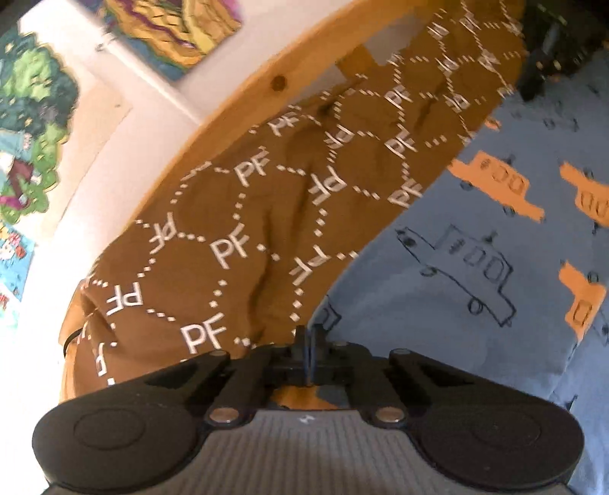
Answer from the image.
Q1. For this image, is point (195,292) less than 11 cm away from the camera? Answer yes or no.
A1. No

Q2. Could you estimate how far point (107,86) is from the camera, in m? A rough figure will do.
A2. 0.24 m

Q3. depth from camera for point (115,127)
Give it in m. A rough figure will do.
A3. 0.27 m

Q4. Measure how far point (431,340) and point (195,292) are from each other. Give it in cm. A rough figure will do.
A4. 17 cm

